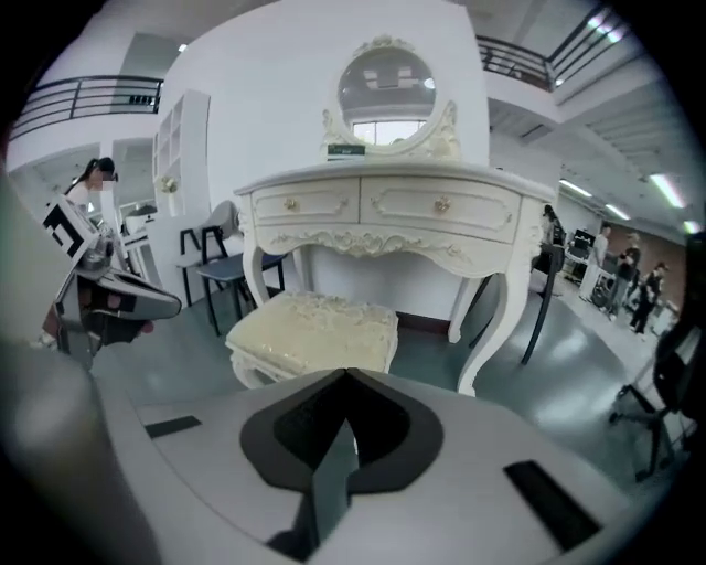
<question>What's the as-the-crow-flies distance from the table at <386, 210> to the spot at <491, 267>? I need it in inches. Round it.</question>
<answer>roughly 11 in</answer>
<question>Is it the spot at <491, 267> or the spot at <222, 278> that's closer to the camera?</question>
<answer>the spot at <491, 267></answer>
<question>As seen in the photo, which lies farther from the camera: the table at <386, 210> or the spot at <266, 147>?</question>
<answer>the spot at <266, 147></answer>
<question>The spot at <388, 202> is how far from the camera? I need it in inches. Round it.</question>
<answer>roughly 15 in</answer>
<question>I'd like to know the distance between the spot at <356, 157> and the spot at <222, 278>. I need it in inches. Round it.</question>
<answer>roughly 30 in</answer>
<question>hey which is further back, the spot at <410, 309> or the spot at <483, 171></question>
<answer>the spot at <410, 309></answer>
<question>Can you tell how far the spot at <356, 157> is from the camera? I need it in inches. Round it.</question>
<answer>roughly 22 in</answer>
